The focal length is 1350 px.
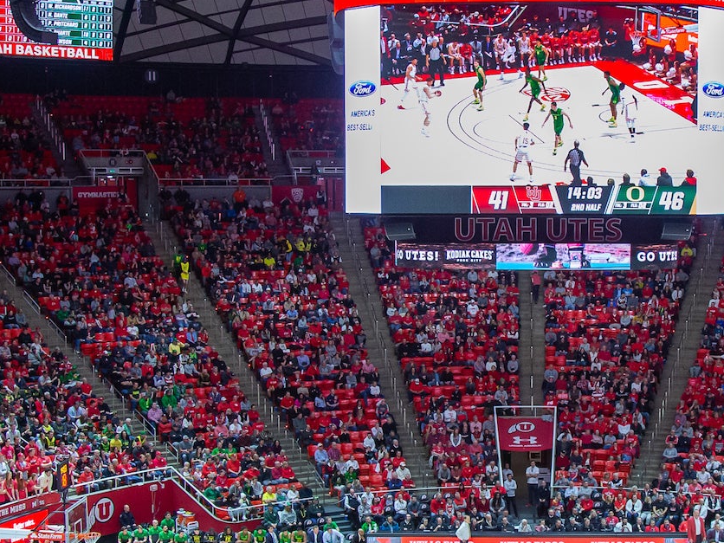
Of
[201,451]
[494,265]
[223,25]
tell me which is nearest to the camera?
[494,265]

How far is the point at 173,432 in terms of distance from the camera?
37.0 meters

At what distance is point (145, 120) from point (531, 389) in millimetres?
19128

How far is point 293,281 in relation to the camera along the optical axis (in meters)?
43.3

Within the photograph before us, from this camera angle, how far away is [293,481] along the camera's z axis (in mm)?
35519

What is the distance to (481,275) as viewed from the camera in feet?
143

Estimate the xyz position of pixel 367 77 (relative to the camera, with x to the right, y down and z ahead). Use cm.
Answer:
(17, -407, 2913)

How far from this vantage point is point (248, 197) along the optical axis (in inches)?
1894

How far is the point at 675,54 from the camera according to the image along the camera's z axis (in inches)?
1119

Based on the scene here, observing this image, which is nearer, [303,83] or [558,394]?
[558,394]

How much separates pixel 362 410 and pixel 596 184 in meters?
12.4

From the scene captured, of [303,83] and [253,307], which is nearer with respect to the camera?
[253,307]

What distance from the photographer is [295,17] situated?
48.1m

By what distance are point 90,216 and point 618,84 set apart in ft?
74.0

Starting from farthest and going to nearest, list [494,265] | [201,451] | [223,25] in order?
[223,25] > [201,451] > [494,265]

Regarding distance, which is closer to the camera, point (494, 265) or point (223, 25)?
point (494, 265)

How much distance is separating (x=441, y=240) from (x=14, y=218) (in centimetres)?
1978

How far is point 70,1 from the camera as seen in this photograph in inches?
1285

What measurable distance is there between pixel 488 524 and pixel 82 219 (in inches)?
733

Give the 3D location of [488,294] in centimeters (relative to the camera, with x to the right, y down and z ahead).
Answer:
(402, 73, 4264)

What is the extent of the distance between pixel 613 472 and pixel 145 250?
672 inches

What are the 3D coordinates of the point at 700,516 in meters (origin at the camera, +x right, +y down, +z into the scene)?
(8.22, 5.94, 31.79)

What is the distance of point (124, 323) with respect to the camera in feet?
133
